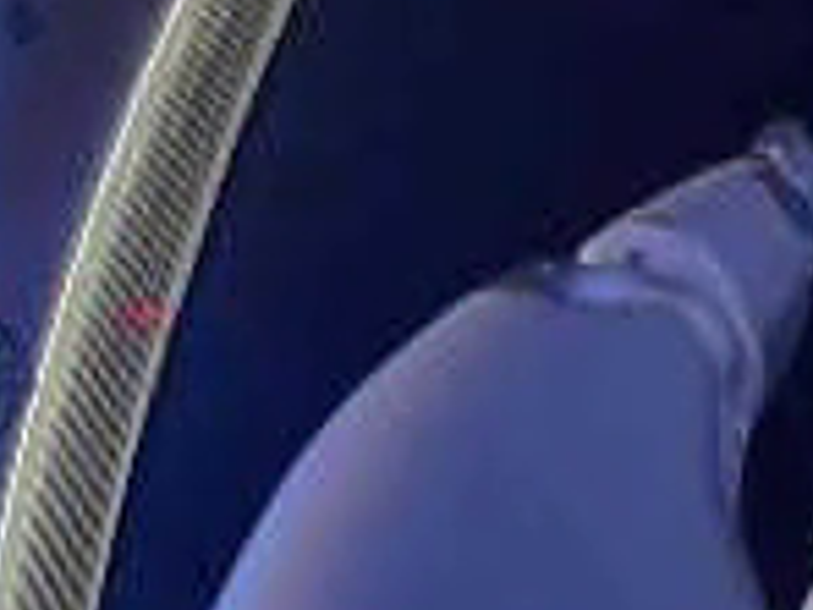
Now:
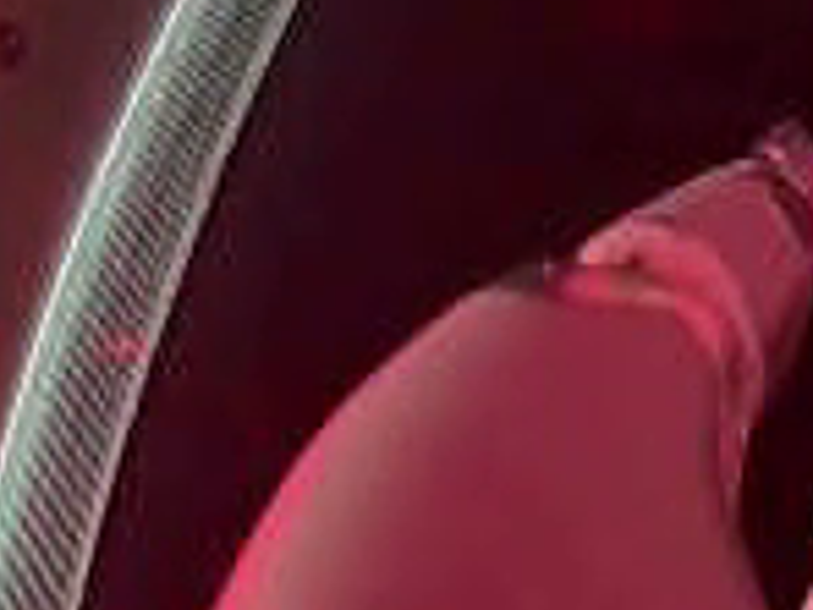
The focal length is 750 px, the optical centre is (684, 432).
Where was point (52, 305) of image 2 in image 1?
[72, 275]
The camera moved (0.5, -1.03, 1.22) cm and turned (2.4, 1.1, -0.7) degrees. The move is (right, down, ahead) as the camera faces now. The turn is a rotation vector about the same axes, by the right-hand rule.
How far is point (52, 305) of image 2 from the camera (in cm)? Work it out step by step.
In image 1: (72, 275)
Lens distortion: too large to triangulate
Depth ≈ 84.2 cm
